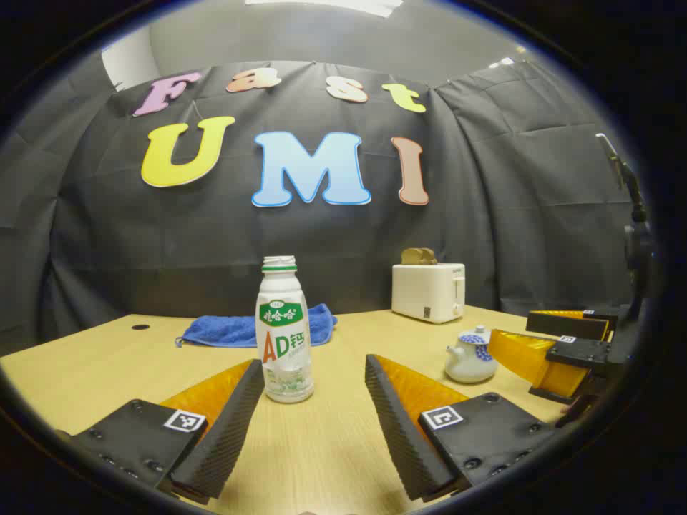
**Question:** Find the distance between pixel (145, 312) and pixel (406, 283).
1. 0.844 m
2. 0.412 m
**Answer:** 1

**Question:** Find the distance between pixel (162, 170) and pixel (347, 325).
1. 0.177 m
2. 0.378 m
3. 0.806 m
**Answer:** 3

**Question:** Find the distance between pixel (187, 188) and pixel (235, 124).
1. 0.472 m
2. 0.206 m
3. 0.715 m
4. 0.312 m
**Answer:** 4

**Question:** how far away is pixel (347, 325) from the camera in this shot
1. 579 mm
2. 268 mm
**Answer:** 1

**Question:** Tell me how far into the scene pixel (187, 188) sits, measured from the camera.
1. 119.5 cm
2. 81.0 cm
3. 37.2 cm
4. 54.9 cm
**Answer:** 4

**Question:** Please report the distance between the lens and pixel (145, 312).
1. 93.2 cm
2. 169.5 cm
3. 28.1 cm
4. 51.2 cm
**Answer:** 4

